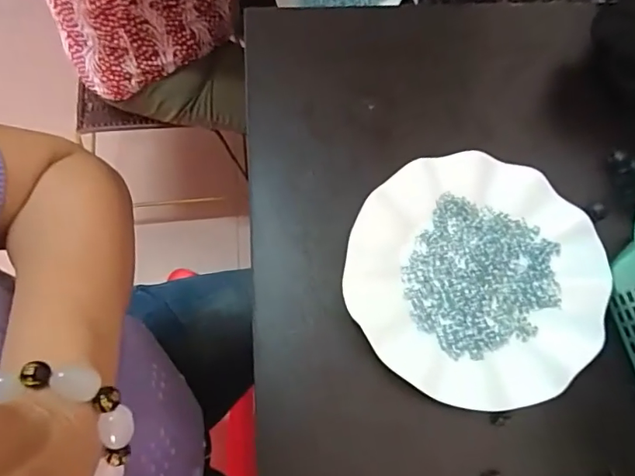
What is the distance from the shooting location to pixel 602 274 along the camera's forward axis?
0.348m

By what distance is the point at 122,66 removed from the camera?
733 millimetres

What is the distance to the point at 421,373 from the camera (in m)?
0.331

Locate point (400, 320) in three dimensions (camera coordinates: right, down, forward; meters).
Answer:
(0.060, 0.060, 0.349)

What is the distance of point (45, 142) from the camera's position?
290mm

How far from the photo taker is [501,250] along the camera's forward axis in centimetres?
37.1

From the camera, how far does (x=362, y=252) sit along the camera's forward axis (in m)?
0.356

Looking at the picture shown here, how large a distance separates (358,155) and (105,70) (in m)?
0.528

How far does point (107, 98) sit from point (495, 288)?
2.282 ft

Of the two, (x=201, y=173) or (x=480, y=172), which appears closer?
(x=480, y=172)

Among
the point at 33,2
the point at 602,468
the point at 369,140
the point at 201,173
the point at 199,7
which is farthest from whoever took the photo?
the point at 33,2

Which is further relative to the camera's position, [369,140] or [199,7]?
[199,7]

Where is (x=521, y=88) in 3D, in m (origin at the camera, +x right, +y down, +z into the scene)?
(0.187, -0.137, 0.444)

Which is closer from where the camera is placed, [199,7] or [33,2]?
[199,7]

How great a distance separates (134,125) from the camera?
0.857 metres

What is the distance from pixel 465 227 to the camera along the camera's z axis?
0.375 metres

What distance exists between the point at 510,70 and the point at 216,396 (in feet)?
1.498

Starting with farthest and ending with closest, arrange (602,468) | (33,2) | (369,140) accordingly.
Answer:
(33,2)
(369,140)
(602,468)

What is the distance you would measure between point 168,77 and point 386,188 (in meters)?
0.538

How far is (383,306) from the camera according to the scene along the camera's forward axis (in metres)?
0.348

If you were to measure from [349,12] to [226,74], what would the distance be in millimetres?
368

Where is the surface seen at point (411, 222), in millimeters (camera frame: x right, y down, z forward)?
(73, -12, 373)

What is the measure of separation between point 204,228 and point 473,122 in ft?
2.652
